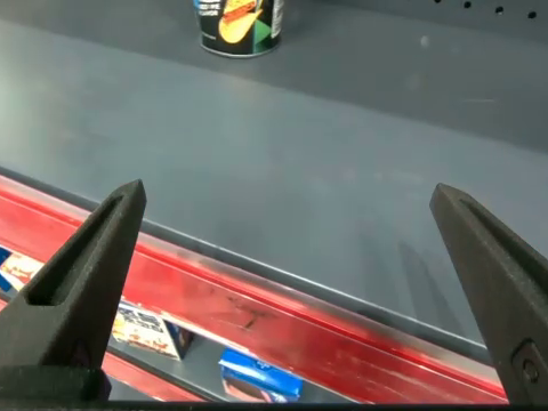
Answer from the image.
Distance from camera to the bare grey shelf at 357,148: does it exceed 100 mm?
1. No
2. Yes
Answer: 2
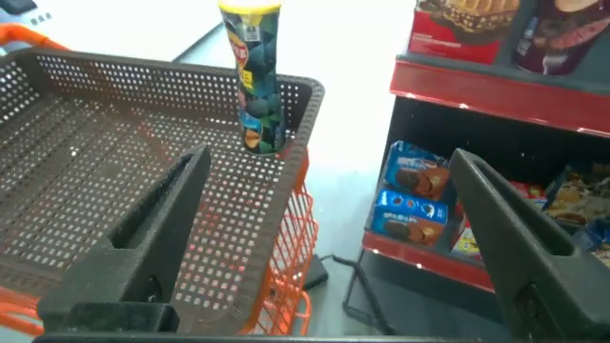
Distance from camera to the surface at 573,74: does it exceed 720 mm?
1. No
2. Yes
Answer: 1
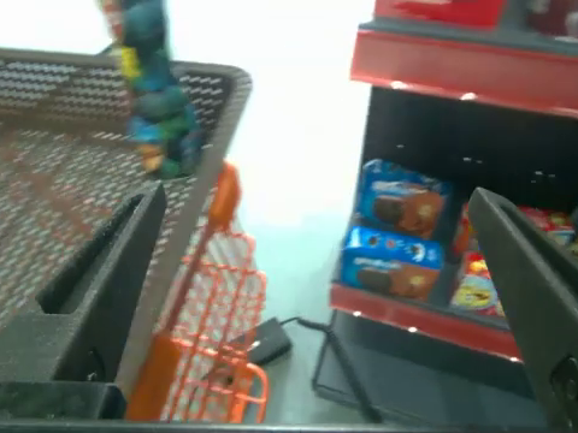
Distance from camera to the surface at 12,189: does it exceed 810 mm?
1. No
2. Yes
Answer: 1
